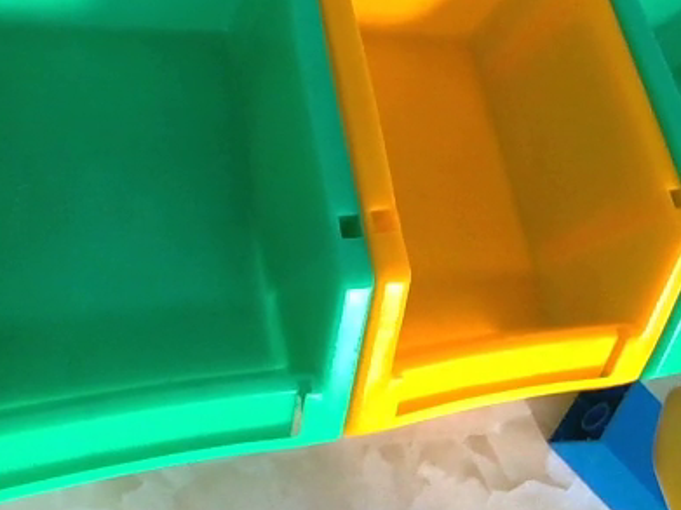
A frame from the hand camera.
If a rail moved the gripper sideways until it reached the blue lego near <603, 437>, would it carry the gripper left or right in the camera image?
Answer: right
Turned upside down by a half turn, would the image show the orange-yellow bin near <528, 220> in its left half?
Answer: yes
